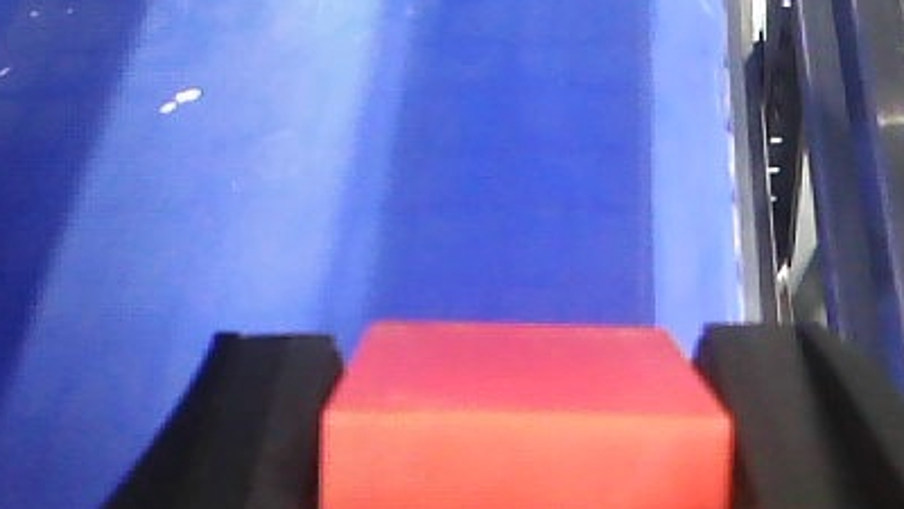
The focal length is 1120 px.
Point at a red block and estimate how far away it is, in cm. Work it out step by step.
Position in the image: (527, 501)
Edges: (322, 503), (728, 503)
Size in pixels = 728 − 322 = 406 px
Physical size ≈ 3.1 cm
Distance from the camera = focal length × physical size ÷ size in pixels = 1120 × 3.1 ÷ 406 = 8.6 cm
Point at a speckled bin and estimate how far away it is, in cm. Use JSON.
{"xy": [685, 48], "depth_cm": 28.2}
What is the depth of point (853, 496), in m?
0.085
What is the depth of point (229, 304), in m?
0.441
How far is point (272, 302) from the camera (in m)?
0.439
